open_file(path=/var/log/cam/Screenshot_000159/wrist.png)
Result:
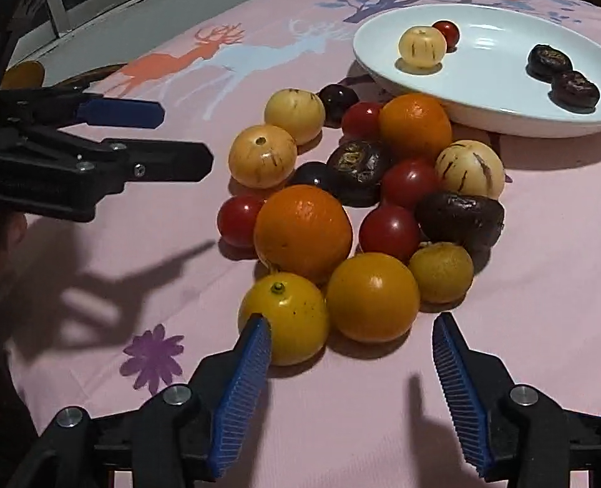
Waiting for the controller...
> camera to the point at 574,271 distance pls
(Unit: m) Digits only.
0.157
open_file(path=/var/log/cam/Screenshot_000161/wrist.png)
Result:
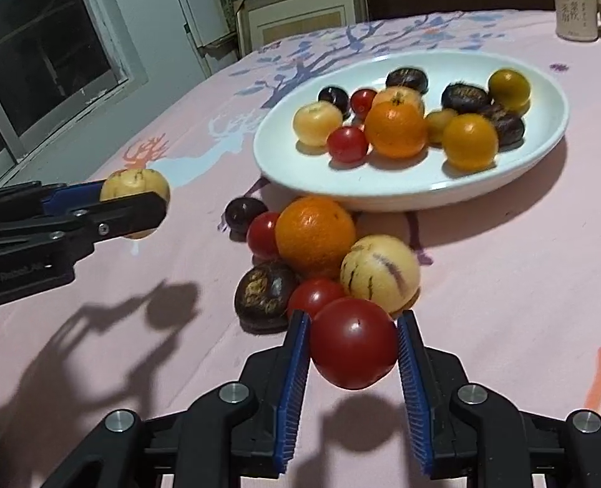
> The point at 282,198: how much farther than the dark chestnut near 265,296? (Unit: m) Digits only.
0.098
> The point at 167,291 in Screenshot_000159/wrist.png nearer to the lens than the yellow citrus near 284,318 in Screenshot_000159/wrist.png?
no
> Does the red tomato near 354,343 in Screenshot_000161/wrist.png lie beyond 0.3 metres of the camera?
no
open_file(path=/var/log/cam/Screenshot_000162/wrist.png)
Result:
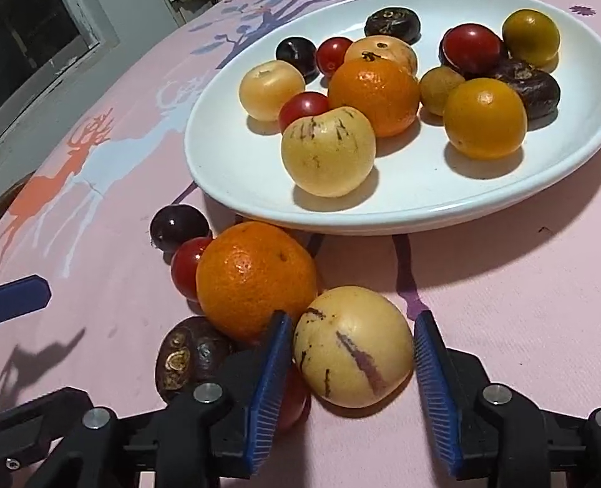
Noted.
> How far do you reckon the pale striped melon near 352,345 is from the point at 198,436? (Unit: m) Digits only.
0.055
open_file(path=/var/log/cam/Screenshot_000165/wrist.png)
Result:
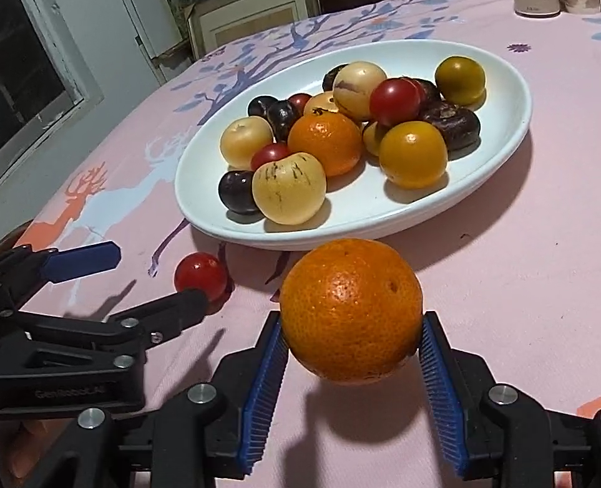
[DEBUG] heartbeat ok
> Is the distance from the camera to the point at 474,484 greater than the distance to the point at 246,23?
no
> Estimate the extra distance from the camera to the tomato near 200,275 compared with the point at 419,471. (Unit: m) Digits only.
0.087
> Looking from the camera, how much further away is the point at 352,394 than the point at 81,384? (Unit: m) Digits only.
0.042
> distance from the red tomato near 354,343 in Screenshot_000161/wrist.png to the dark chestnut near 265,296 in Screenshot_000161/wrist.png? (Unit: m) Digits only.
0.099
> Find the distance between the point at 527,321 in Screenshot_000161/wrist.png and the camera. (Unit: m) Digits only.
0.156
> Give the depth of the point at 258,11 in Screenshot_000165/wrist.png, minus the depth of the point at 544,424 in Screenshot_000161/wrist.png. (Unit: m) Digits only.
1.254
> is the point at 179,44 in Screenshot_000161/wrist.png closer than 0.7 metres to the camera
no
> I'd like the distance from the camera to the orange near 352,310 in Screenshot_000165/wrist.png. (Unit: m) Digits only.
0.102
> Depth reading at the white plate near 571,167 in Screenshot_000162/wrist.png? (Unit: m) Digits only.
0.108
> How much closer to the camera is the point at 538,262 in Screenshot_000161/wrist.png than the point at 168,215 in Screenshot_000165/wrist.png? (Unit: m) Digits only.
0.134
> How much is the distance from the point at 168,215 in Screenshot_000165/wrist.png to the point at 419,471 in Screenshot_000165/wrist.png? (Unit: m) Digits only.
0.267
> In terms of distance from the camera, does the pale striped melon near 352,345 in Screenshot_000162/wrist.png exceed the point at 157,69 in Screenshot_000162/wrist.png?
no
